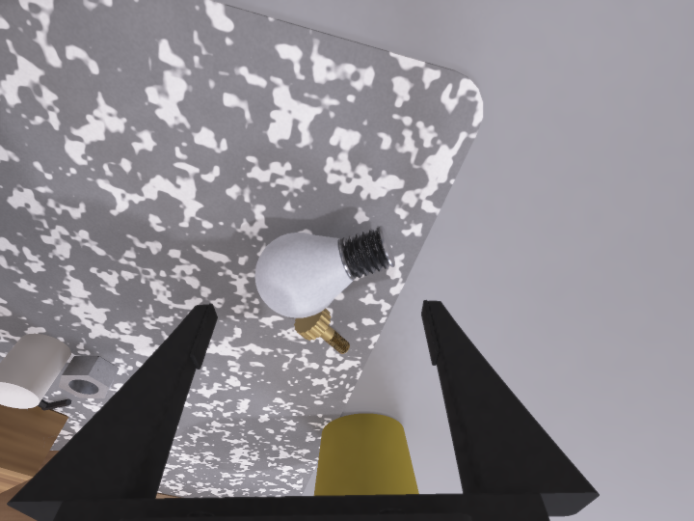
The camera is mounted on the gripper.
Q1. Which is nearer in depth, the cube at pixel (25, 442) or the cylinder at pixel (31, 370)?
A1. Of the cylinder at pixel (31, 370) and the cube at pixel (25, 442), the one nearer the lens is the cylinder.

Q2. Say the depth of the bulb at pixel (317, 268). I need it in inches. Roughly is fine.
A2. The distance from the camera to the bulb at pixel (317, 268) is 4 inches.

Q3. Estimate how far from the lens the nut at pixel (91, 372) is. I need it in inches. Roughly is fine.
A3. The z-distance from the camera to the nut at pixel (91, 372) is 6 inches.

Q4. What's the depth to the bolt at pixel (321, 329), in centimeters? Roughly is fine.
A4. Measured from the camera, the bolt at pixel (321, 329) is 14 centimeters away.

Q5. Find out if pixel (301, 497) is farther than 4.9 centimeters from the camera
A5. yes

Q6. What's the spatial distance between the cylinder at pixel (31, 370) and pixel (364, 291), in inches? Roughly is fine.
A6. The distance from the cylinder at pixel (31, 370) to pixel (364, 291) is 5 inches.

